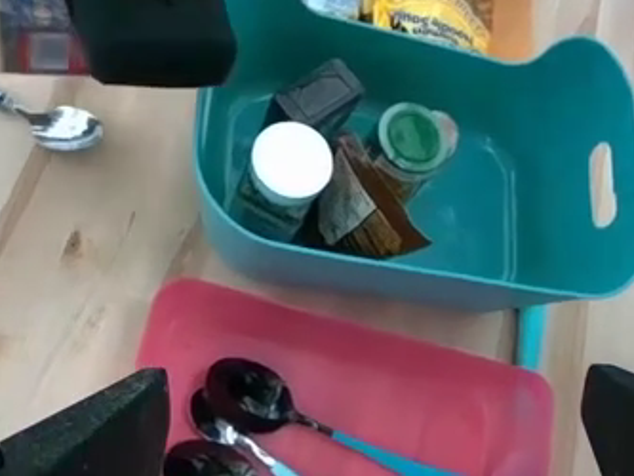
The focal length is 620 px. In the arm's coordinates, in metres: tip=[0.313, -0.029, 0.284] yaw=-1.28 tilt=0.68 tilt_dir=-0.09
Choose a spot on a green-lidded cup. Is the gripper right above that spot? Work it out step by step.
Green-lidded cup: pixel (417, 136)
Going straight down, the gripper lands at: (209, 438)
Gap right in the picture ≈ 0.102 m
Gap up in the picture ≈ 0.168 m
Picture right, in the arm's axes = (cos(yaw), sin(yaw)) = (cos(-1.28), sin(-1.28)) = (0.287, -0.958)
Picture up, in the arm's axes = (-sin(yaw), cos(yaw)) = (0.958, 0.287)
Move = gap right × picture right + gap up × picture up = 0.102 × (0.287, -0.958) + 0.168 × (0.958, 0.287) = (0.190, -0.049) m
New position = tip + move = (0.313, -0.029) + (0.190, -0.049) = (0.503, -0.078) m
Distance to move = √(0.190² + (-0.049)²) = 0.196 m
Lined up (within 0.02 m)? 0.196 ≥ 0.02, so no
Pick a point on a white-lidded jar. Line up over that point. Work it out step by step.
White-lidded jar: pixel (288, 162)
Going straight down, the gripper lands at: (209, 438)
Gap right in the picture ≈ 0.026 m
Gap up in the picture ≈ 0.140 m
Picture right, in the arm's axes = (cos(yaw), sin(yaw)) = (cos(-1.28), sin(-1.28)) = (0.287, -0.958)
Picture up, in the arm's axes = (-sin(yaw), cos(yaw)) = (0.958, 0.287)
Move = gap right × picture right + gap up × picture up = 0.026 × (0.287, -0.958) + 0.140 × (0.958, 0.287) = (0.142, 0.015) m
New position = tip + move = (0.313, -0.029) + (0.142, 0.015) = (0.455, -0.014) m
Distance to move = √(0.142² + 0.015²) = 0.143 m
Already lined up (within 0.02 m)? 0.143 ≥ 0.02, so no
